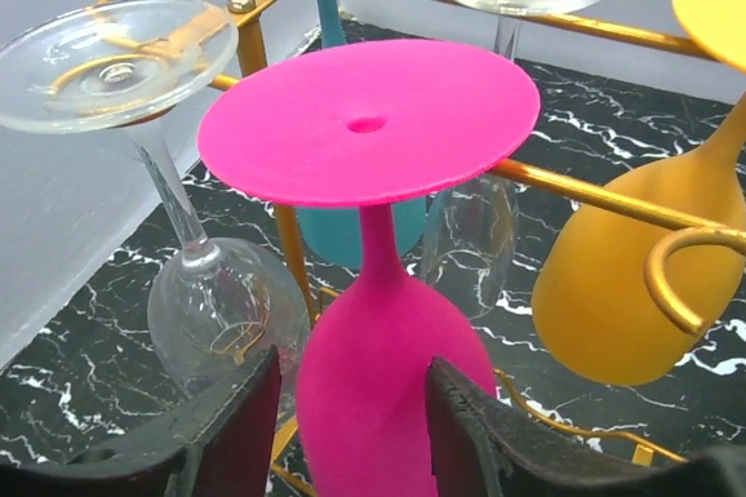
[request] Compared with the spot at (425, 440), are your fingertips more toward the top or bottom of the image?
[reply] The fingertips are closer to the top edge than the spot at (425, 440).
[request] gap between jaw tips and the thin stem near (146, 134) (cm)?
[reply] Estimated at 9.0 cm.
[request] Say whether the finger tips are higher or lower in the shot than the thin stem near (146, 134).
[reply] The finger tips are lower in the shot.
